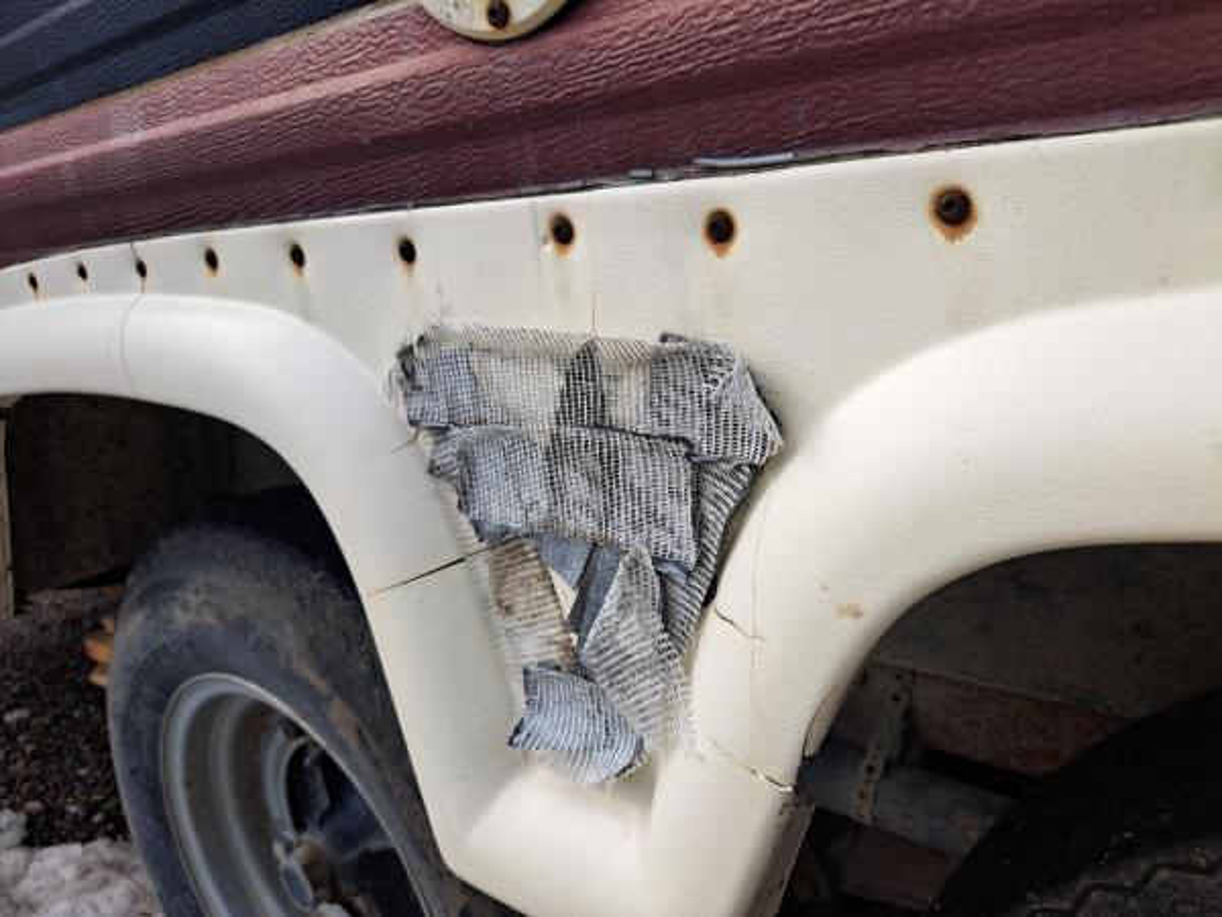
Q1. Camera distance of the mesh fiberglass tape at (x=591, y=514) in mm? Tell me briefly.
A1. The distance between the lens and the mesh fiberglass tape at (x=591, y=514) is 1007 mm.

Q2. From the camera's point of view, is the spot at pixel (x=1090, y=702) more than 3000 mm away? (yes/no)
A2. No

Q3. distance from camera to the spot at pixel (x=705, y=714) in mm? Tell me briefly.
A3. Seen from the camera, the spot at pixel (x=705, y=714) lies at a depth of 970 mm.

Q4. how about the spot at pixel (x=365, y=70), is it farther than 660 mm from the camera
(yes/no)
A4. Yes

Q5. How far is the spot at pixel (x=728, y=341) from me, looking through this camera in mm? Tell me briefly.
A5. Measured from the camera, the spot at pixel (x=728, y=341) is 934 mm away.

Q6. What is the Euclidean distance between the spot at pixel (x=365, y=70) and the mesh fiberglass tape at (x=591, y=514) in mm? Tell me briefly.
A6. From the spot at pixel (x=365, y=70) to the mesh fiberglass tape at (x=591, y=514) it is 305 mm.

